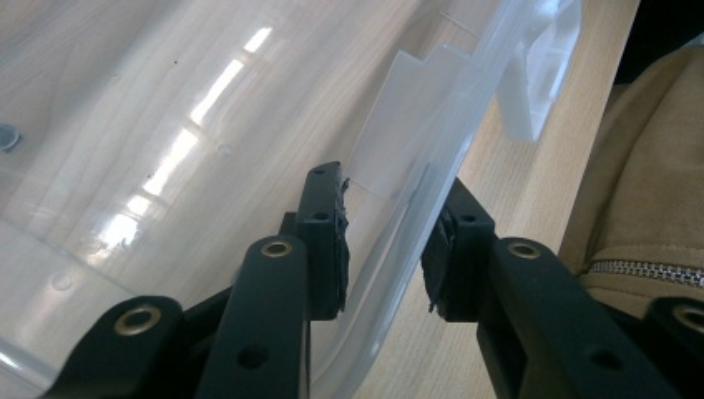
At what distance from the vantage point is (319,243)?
0.082m

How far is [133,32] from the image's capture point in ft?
0.583

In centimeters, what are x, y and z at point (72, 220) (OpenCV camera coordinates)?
(-11.8, 0.9, 15.0)

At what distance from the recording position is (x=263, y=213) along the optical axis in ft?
0.542

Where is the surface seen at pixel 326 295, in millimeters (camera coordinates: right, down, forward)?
(-6, 22, 85)

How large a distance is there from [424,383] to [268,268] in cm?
12.0

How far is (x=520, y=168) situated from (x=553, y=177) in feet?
0.067

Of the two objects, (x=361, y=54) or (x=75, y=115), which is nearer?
(x=75, y=115)

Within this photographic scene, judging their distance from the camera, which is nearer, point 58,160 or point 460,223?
point 460,223

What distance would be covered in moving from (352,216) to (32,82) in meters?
0.159

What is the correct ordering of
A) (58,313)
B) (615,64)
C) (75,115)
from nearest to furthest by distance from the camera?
(58,313), (75,115), (615,64)

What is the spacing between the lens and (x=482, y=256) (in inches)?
3.25

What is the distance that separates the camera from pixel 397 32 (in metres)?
0.207

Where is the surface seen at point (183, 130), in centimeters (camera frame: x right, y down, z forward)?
(-7.9, -3.3, 16.9)

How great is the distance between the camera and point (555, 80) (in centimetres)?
14.6

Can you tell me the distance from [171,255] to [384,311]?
0.111 m

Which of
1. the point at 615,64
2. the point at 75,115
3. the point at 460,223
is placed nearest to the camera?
the point at 460,223

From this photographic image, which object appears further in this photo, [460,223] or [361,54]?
[361,54]

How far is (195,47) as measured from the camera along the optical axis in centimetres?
18.1

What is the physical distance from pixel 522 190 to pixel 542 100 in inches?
2.55

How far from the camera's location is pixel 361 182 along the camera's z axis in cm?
17.2

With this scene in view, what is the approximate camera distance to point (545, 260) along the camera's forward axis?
0.072m

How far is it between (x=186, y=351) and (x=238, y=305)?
0.013 m
